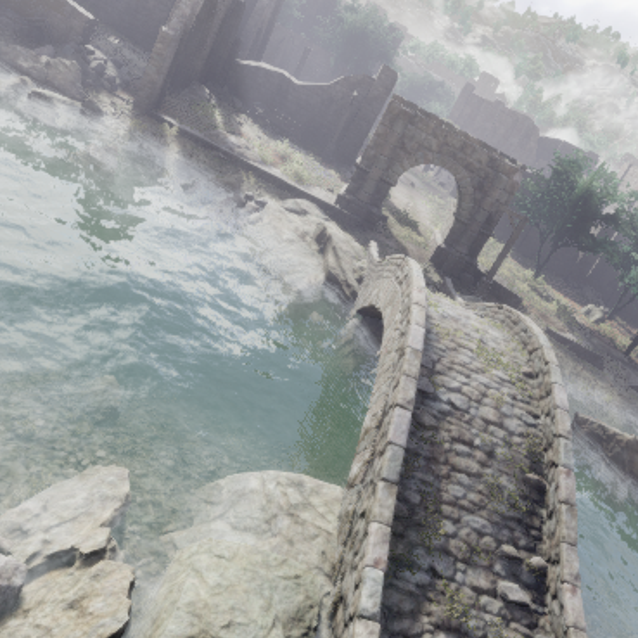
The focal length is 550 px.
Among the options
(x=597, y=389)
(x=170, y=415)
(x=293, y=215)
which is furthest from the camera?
(x=597, y=389)

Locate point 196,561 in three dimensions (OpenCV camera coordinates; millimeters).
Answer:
(-1688, 3443, 8725)

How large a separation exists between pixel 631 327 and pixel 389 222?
27167mm

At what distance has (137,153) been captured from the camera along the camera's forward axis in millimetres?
23915

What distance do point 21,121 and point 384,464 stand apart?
764 inches

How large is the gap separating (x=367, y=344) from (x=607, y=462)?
10.4 meters

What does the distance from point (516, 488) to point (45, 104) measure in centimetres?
2166

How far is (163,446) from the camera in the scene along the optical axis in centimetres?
1238

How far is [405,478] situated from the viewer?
10.5m

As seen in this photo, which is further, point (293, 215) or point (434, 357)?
point (293, 215)

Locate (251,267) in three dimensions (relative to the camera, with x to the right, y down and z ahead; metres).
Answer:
(-2.36, -2.03, 20.97)

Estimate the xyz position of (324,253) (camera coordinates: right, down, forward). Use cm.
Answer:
(33, -281, 2287)

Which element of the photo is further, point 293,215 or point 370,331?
point 293,215

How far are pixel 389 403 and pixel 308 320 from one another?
9124 mm

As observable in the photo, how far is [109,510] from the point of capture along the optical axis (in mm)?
9179

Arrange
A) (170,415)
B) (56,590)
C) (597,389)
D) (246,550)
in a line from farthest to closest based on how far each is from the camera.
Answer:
(597,389), (170,415), (246,550), (56,590)

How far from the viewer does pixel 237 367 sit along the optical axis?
54.0 ft

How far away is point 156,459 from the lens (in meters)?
11.9

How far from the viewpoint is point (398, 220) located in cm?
3063

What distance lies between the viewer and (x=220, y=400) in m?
14.8

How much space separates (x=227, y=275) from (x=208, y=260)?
102 cm

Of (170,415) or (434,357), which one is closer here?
(434,357)

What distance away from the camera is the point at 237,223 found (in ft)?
75.8
